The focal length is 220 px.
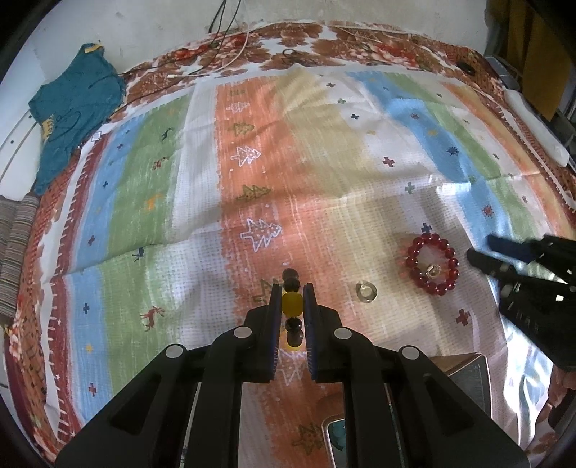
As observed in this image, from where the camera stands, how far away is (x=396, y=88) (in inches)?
15.60

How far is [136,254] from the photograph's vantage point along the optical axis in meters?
0.22

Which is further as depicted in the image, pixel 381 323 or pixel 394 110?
pixel 394 110

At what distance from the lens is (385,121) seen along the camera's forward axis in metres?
0.33

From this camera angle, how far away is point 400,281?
0.21 m

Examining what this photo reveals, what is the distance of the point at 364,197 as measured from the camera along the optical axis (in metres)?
0.25

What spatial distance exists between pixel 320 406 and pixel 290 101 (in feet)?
1.49

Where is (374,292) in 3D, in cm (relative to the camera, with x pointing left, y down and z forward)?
(-8.3, 5.6, 20.9)

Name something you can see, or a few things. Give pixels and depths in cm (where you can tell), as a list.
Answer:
- red bead bracelet (432, 265)
- striped cloth (324, 162): 28.3 cm

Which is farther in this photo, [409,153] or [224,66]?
[224,66]

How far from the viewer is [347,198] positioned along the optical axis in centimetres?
24.9

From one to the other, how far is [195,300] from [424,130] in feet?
1.48

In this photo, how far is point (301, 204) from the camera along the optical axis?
0.810 feet

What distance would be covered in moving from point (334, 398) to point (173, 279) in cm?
20.4

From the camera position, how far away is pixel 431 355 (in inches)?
6.86

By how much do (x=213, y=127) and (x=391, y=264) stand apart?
33.8 centimetres

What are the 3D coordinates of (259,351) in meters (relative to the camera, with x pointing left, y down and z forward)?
(0.011, 0.040, 0.070)
